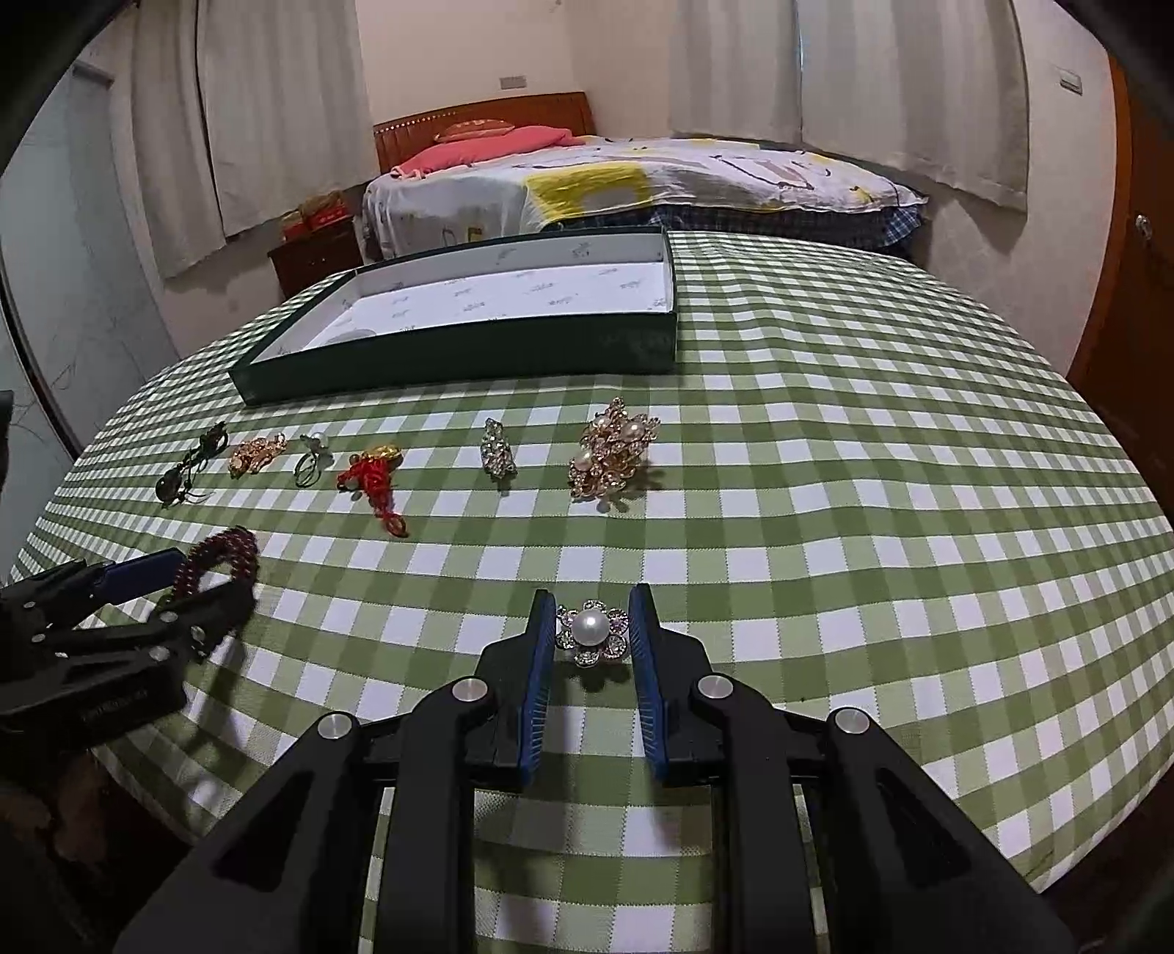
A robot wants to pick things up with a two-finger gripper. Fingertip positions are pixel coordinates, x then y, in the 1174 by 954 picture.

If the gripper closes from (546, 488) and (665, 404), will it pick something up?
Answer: No

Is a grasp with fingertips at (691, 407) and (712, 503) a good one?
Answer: No

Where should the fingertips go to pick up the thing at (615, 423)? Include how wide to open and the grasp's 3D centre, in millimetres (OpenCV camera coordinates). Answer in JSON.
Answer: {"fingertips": [[604, 411], [655, 497]], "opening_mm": 58, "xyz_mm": [14, -17, 183]}

